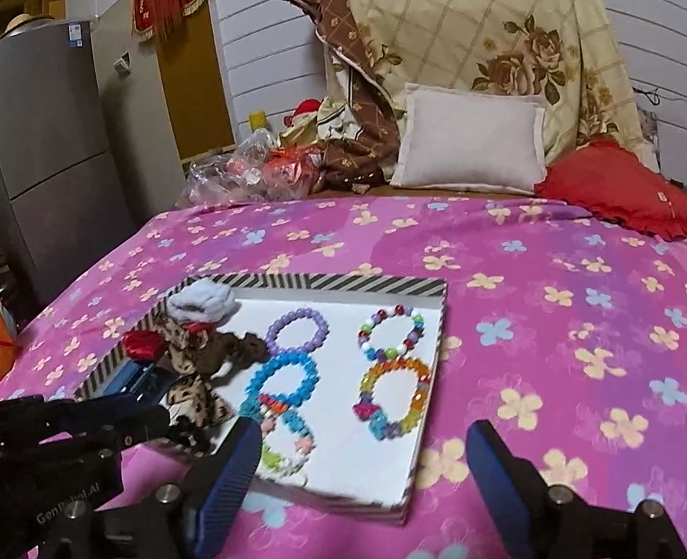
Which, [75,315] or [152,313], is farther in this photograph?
[75,315]

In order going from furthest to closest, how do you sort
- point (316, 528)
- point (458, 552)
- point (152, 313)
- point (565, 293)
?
point (152, 313), point (565, 293), point (316, 528), point (458, 552)

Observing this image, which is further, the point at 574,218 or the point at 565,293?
the point at 574,218

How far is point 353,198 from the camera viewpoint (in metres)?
0.74

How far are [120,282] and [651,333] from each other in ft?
2.80

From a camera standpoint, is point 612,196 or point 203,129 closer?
point 612,196

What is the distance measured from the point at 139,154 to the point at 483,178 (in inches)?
65.08

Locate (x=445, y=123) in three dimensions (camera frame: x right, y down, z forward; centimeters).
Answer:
(27.5, -44.5, 86.9)

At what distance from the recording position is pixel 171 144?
1.42m

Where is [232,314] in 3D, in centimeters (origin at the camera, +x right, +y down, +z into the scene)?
(-13.4, 3.9, 40.0)

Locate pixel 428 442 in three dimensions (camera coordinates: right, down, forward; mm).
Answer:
(58, 111, 213)

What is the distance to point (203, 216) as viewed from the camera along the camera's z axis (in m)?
0.87

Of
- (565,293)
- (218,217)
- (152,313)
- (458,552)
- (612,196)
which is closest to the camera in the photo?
(458,552)

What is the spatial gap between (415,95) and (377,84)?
0.14 meters

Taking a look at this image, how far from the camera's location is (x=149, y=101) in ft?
4.41

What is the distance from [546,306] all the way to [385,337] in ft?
0.59

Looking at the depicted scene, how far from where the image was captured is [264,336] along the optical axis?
34.9 cm

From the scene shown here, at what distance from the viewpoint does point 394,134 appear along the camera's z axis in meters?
0.94

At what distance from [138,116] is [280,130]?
875 millimetres

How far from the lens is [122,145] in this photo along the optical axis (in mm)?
1522

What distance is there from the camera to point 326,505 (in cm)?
16.6

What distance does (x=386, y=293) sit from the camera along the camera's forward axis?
35.2 centimetres

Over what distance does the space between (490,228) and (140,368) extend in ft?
1.64
